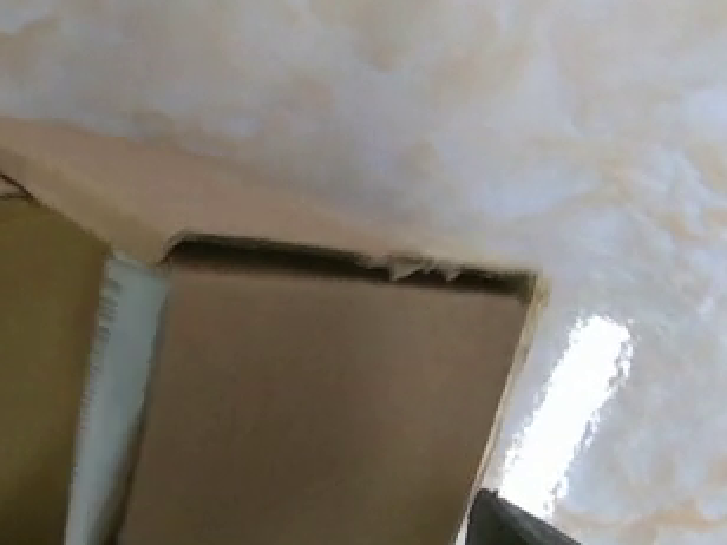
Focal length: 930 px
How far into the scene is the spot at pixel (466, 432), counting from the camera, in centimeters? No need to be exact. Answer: ~13 centimeters
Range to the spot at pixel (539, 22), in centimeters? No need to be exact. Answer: ~22 centimeters
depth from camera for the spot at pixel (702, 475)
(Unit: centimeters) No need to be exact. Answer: ~23 centimeters
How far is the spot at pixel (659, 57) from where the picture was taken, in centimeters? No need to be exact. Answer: ~22 centimeters
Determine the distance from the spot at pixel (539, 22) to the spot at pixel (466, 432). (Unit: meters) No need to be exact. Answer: ~0.12 meters
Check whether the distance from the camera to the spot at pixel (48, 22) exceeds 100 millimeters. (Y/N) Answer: Y
